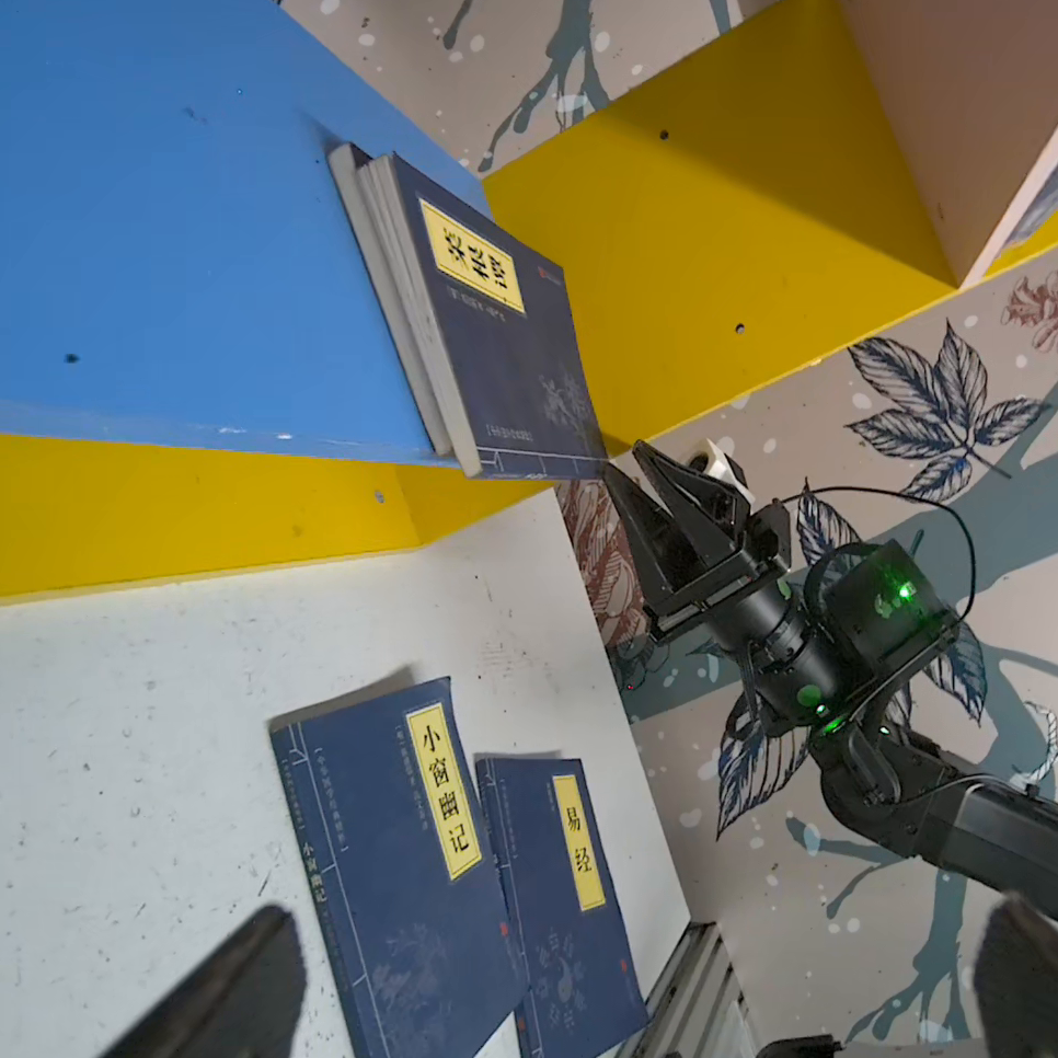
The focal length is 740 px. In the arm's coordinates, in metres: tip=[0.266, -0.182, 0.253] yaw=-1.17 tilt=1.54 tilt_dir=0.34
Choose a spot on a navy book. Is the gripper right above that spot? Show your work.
Navy book: pixel (382, 800)
Where the gripper would land: left of the picture
Gap right in the picture ≈ 0.144 m
Gap up in the picture ≈ 0.218 m
Picture right, in the arm's axes = (cos(yaw), sin(yaw)) = (cos(-1.17), sin(-1.17)) = (0.390, -0.921)
Picture up, in the arm's axes = (-sin(yaw), cos(yaw)) = (0.921, 0.390)
Move = gap right × picture right + gap up × picture up = 0.144 × (0.390, -0.921) + 0.218 × (0.921, 0.390) = (0.257, -0.048) m
New position = tip + move = (0.266, -0.182) + (0.257, -0.048) = (0.523, -0.230) m
Distance to move = √(0.257² + (-0.048)²) = 0.261 m
Lined up (within 0.02 m)? 0.261 ≥ 0.02, so no
